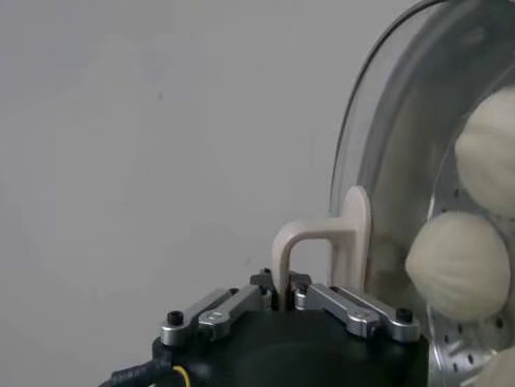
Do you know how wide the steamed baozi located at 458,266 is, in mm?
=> 70 mm
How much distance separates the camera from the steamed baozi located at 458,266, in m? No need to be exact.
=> 0.23 m
